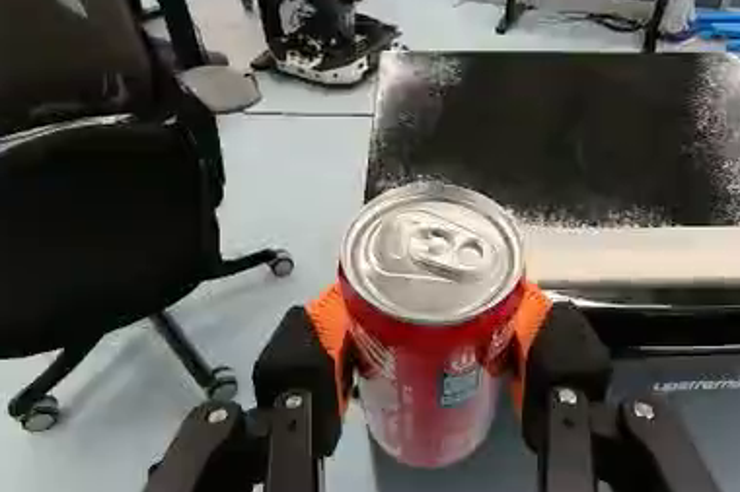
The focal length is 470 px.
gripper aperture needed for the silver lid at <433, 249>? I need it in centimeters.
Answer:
5.5cm
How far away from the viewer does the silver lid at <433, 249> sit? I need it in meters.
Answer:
0.145m
